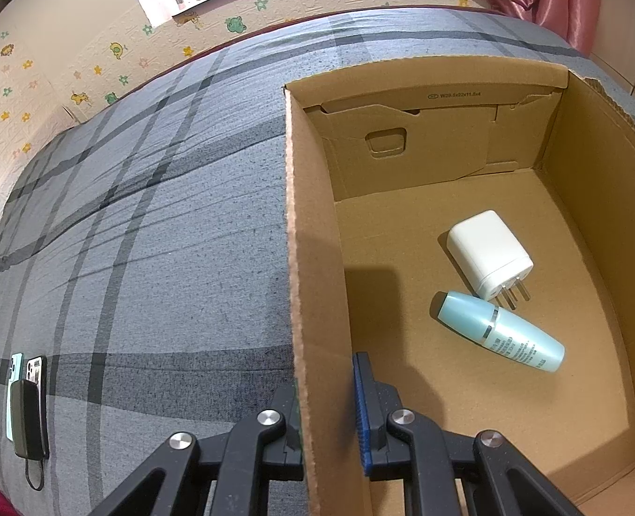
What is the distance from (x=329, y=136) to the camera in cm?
18.9

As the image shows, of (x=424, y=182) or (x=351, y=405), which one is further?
(x=424, y=182)

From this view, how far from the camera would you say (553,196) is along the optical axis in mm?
191

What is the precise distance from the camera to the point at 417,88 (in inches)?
6.16

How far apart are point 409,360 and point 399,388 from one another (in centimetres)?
1.9

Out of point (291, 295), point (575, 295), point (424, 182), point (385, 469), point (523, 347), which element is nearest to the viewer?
point (385, 469)

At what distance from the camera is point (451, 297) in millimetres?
157

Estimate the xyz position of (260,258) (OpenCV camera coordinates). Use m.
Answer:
(-0.047, 0.000, 0.235)

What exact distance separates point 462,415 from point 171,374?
0.21 m

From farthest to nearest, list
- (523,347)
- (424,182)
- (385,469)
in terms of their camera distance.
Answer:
(424,182), (523,347), (385,469)

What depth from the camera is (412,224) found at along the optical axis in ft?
0.70

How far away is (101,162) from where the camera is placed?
482 millimetres

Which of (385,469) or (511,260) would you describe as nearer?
(385,469)

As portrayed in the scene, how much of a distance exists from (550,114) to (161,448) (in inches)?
11.99

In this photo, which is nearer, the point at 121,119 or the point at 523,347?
the point at 523,347

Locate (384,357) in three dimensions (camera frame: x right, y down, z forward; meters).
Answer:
(0.041, 0.062, 0.169)

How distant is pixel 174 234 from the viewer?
284 mm

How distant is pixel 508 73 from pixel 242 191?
10.25 inches

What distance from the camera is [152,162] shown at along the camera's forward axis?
39.4 centimetres

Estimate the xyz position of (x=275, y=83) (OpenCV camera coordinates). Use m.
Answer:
(-0.072, -0.291, 0.415)

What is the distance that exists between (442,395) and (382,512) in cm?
8.3

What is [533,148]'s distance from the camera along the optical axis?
0.19 m

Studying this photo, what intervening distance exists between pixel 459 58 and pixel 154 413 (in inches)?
13.25
